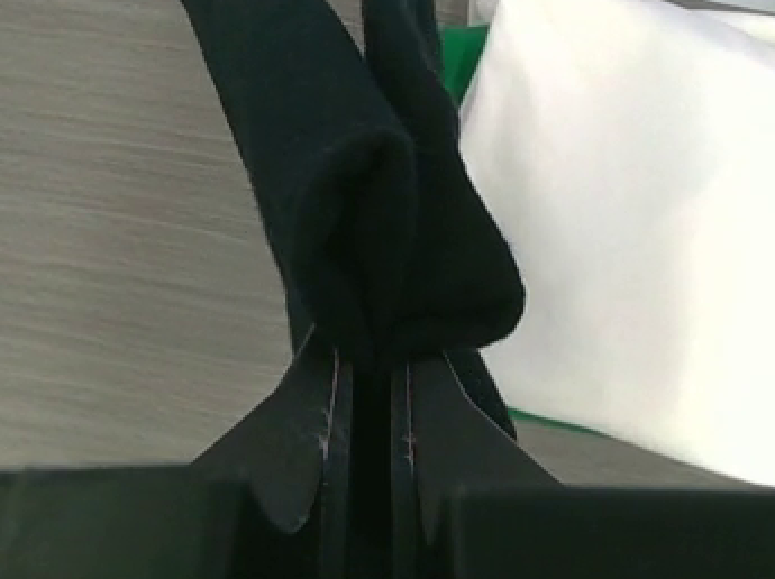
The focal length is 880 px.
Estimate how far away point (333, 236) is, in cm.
13.4
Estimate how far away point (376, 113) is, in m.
0.135
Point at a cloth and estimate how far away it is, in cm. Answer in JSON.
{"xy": [688, 180], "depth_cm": 44.3}
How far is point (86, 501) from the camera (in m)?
0.034
